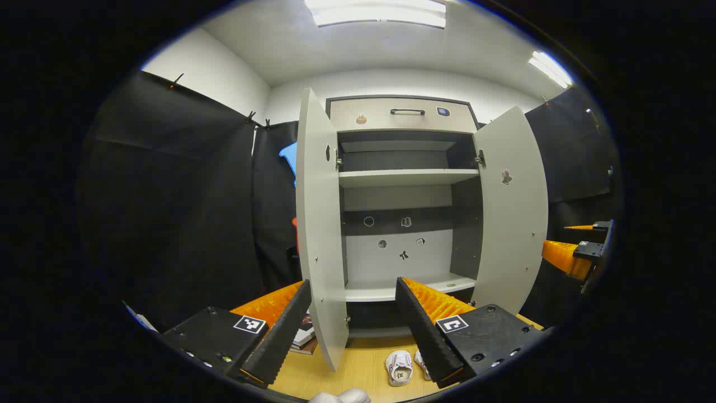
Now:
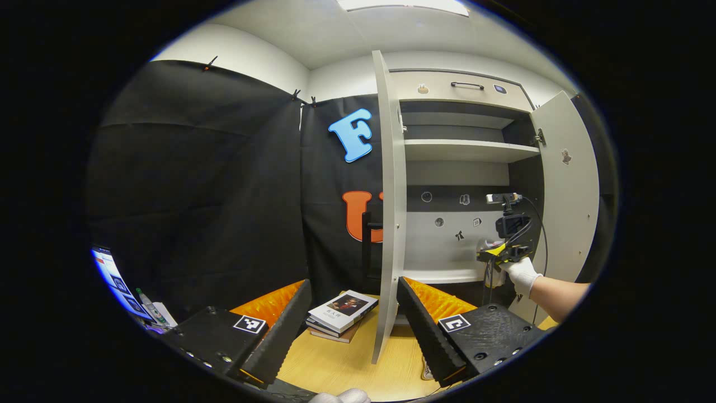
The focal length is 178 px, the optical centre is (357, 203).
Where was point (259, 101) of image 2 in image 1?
[216, 123]
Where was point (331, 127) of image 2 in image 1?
[282, 152]
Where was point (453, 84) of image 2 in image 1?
[393, 111]
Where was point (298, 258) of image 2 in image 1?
[254, 279]
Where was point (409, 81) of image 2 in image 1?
[350, 111]
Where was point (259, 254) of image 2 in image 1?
[217, 277]
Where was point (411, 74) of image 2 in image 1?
[354, 102]
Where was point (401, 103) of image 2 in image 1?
[339, 134]
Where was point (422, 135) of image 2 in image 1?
[360, 165]
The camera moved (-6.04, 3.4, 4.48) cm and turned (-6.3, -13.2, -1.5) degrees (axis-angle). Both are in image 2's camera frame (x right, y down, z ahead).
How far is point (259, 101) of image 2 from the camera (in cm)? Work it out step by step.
Match in image 1: (216, 123)
Lens distortion: too large to triangulate
Depth by eye: about 66.2 cm
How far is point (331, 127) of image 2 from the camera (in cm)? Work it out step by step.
Match in image 1: (282, 152)
Lens distortion: too large to triangulate
Depth by eye: about 92.0 cm
